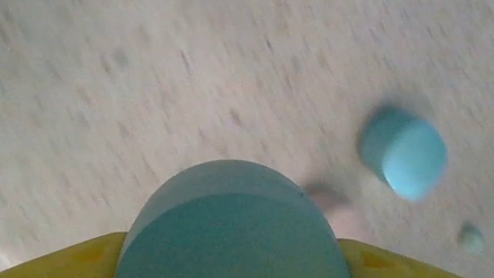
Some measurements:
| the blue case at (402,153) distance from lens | 0.24 m |
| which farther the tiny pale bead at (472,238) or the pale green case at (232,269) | the tiny pale bead |
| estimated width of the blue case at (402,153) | 0.04 m |
